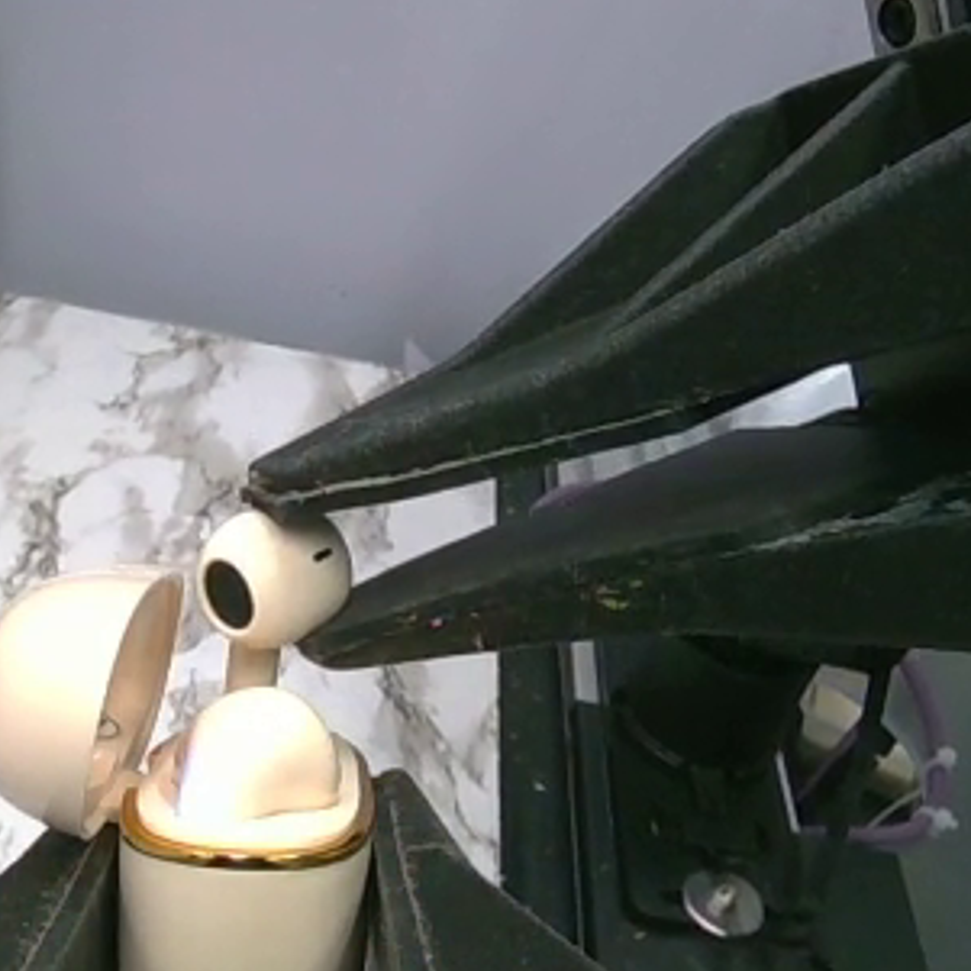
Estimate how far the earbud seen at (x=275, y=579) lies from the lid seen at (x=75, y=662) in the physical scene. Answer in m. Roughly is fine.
approx. 0.03 metres
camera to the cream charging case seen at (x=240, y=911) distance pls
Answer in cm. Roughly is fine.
approx. 10 centimetres
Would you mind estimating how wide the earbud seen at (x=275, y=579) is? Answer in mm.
approx. 16 millimetres
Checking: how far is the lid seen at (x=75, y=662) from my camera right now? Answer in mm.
approx. 104 millimetres
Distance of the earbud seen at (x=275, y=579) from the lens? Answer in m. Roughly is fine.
approx. 0.13 metres
